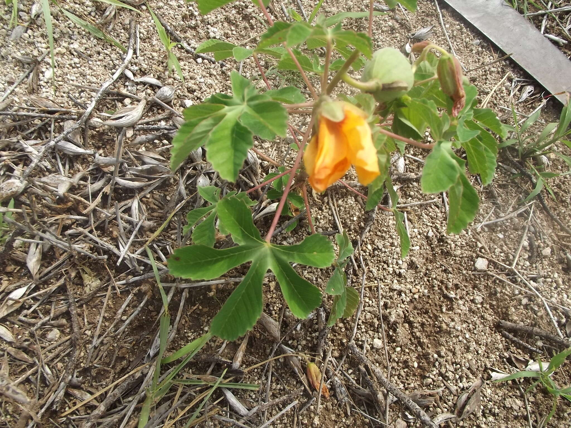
Prompt: Based on this photo, what's the distance between the yellow-orange petal at [360, 144] and the round green fruit at [389, 72] (inches)?
Response: 2.0

Prompt: Does the palmate leaf at [261, 263] fit in 5.2 inches of space side to side?
Response: yes

Prompt: Could you figure out which of the yellow-orange petal at [360, 144] and the palmate leaf at [261, 263] is farther away?
Response: palmate leaf

Prompt: The orange flower at [341, 149] width (inches)?
Response: 1.7

Prompt: how long the yellow-orange petal at [360, 144] in real life
Answer in inches.
Response: 1.5

Prompt: What's the depth of the orange flower at [341, 149] in this frame (inches)?
Response: 8.8

